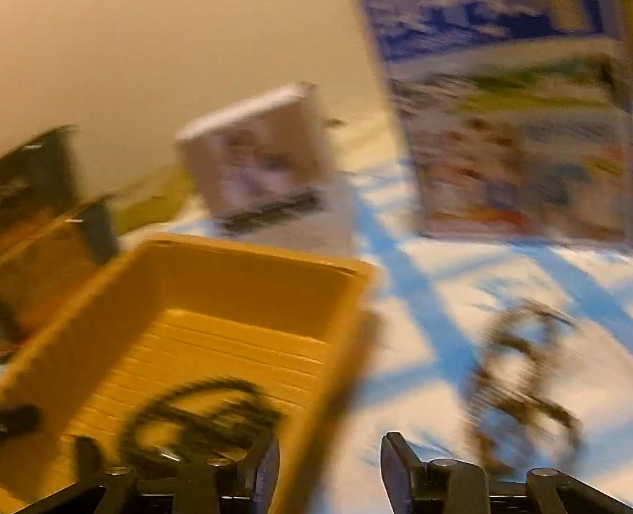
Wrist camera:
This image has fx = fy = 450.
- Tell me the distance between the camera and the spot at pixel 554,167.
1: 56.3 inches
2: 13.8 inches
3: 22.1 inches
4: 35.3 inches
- 2
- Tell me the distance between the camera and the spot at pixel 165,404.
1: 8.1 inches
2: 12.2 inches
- 2
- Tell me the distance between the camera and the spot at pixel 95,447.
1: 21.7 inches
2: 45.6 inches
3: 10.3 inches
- 3
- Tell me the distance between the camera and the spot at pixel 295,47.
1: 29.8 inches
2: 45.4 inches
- 2
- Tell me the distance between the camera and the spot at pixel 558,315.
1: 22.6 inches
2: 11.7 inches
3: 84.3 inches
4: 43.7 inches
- 2
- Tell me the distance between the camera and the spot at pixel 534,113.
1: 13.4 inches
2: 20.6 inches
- 1
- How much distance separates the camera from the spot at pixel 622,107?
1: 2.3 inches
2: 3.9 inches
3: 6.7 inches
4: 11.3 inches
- 4
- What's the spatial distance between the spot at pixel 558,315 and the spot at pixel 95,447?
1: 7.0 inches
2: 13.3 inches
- 2
